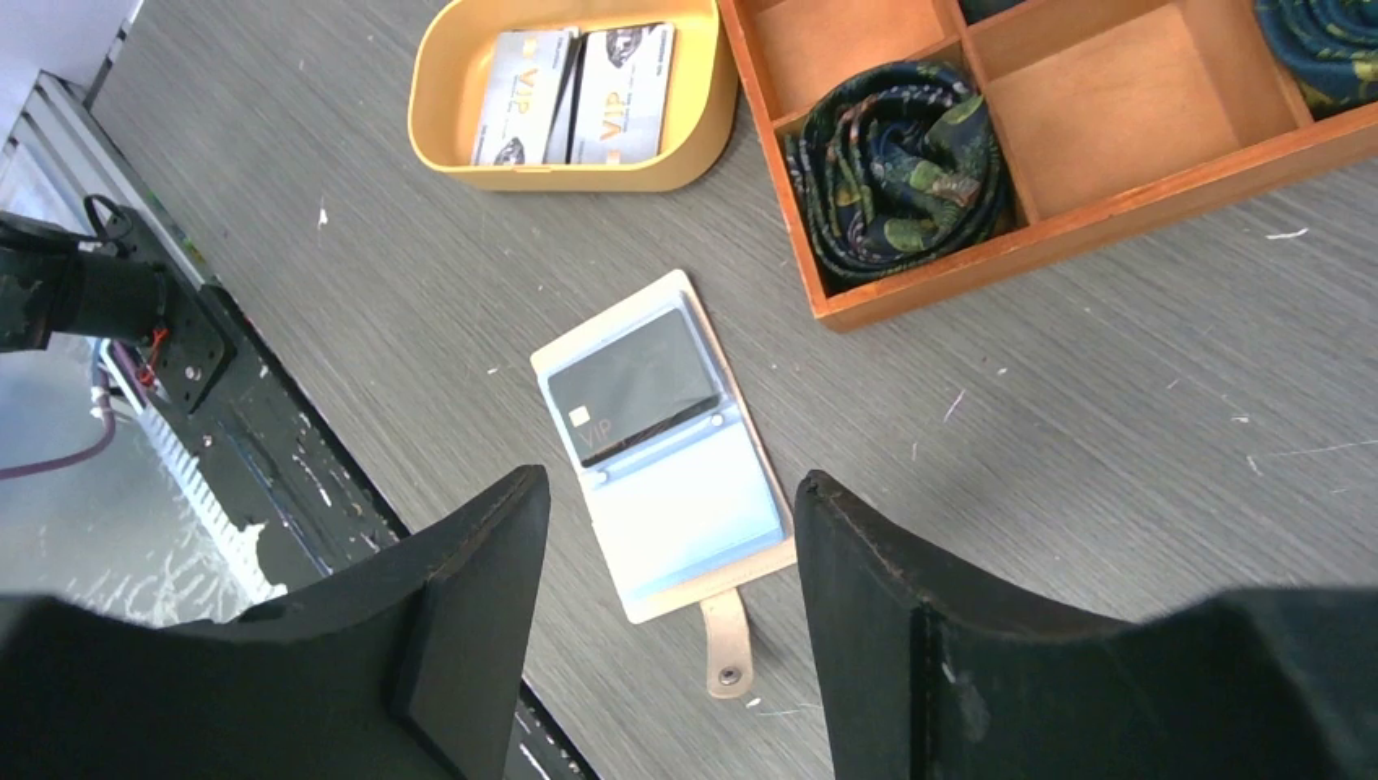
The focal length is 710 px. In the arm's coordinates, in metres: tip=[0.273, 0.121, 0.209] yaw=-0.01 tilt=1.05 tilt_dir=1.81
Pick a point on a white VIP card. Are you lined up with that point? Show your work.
White VIP card: at (624, 85)
Where the gripper would land if lowered vertically: (837, 483)
Error right in the image ≈ -0.107 m
Error up in the image ≈ 0.216 m
Image right, in the arm's axes = (cos(yaw), sin(yaw)) = (cos(-0.01), sin(-0.01)) = (1.000, -0.010)
Image up, in the arm's axes = (-sin(yaw), cos(yaw)) = (0.010, 1.000)
Move = error right * image right + error up * image up = -0.107 * (1.000, -0.010) + 0.216 * (0.010, 1.000) = (-0.105, 0.217) m
Goal = tip + move = (0.273, 0.121) + (-0.105, 0.217) = (0.168, 0.338) m
Distance to move = sqrt((-0.105)^2 + 0.217^2) = 0.241 m
Lined up (within 0.02 m)? 0.241 >= 0.02, so no
